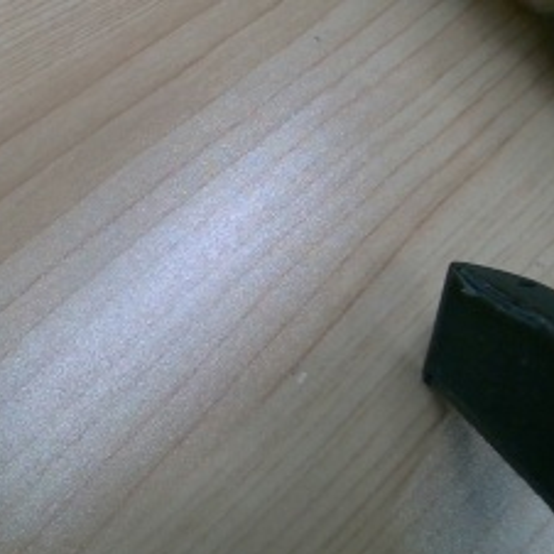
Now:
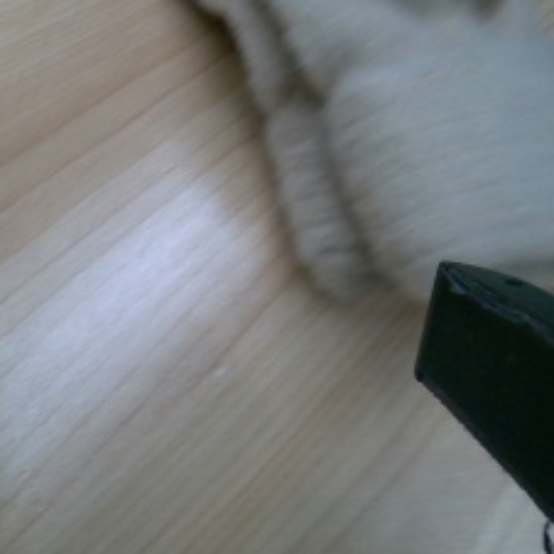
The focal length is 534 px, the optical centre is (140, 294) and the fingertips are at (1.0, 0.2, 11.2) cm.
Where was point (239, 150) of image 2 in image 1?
[322, 99]
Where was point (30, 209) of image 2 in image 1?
[63, 176]
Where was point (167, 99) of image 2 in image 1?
[232, 40]
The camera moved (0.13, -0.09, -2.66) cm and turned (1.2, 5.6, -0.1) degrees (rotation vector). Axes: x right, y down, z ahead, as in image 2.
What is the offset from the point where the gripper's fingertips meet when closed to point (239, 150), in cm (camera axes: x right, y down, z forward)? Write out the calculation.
Same point in image 1: (322, 99)
Lens distortion: small
Without the rotation = (322, 99) rotated by (-1.2, -5.6, 0.1) degrees = (265, 117)
Shift in y = 117 - 150 = -33 px
Pixels from centre = 117 - 294 = -177 px
Depth = (focal length * move down - pixels from centre * move ahead) / shift = (534 * (-0.09) - (-177) * (-2.66)) / (-33) = (-48.06 - 470.82) / (-33) = -518.88 / (-33) = 15.7 cm
Right of the camera = (x - centre x) * depth / focal length = (239 - 140) * 15.7 / 534 = 2.9 cm
Down from the camera = (y - centre y) * depth / focal length = (150 - 294) * 15.7 / 534 = -4.2 cm
Offset = (right, down, depth) - fingertips = (2.9, -4.2, 15.7) - (1.0, 0.2, 11.2) = (1.9, -4.4, 4.5) cm
Would the fingertips close on that exact spot? no
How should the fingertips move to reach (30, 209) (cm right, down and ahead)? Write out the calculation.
Same point in image 1: (63, 176)
Lens distortion: small
Without the rotation = (63, 176) rotated by (-1.2, -5.6, 0.1) degrees = (9, 185)
Shift in y = 185 - 209 = -24 px
Pixels from centre = 185 - 294 = -109 px
Depth = (focal length * move down - pixels from centre * move ahead) / shift = (534 * (-0.09) - (-109) * (-2.66)) / (-24) = (-48.06 - 289.94) / (-24) = -338 / (-24) = 14.1 cm
Right of the camera = (x - centre x) * depth / focal length = (30 - 140) * 14.1 / 534 = -2.9 cm
Down from the camera = (y - centre y) * depth / focal length = (209 - 294) * 14.1 / 534 = -2.2 cm
Offset = (right, down, depth) - fingertips = (-2.9, -2.2, 14.1) - (1.0, 0.2, 11.2) = (-3.9, -2.4, 2.9) cm
Would the fingertips close on that exact spot? no
